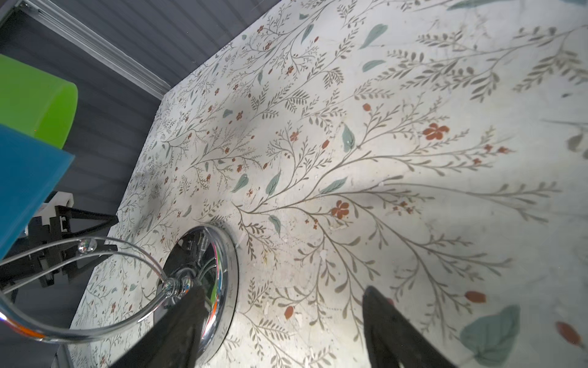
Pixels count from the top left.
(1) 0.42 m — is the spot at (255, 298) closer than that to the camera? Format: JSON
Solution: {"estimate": true}
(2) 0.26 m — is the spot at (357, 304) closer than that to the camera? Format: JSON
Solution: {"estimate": true}
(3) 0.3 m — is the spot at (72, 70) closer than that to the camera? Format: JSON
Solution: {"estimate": false}
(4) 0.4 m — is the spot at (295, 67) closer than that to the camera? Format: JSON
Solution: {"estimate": true}
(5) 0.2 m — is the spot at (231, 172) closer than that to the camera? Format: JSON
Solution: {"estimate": false}
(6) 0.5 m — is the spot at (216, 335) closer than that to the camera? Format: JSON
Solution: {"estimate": true}
